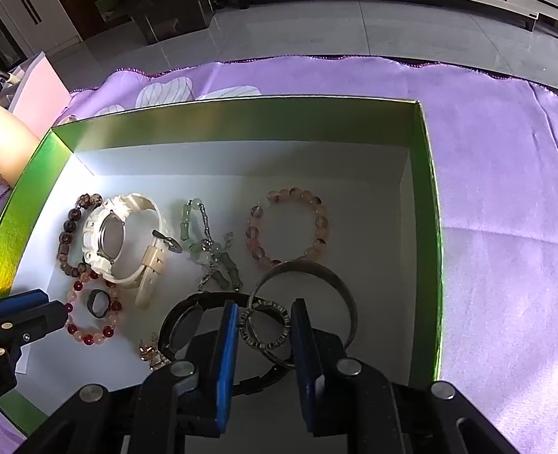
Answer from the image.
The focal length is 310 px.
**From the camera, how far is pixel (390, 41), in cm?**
Approximately 102.3 centimetres.

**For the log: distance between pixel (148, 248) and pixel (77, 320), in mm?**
Roughly 90 millimetres.

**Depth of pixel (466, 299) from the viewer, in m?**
About 0.158 metres.

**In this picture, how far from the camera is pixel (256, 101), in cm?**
About 15.9 centimetres.

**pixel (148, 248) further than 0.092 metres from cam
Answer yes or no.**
Yes.

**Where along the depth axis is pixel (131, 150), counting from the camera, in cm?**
Depth: 21.5 centimetres.

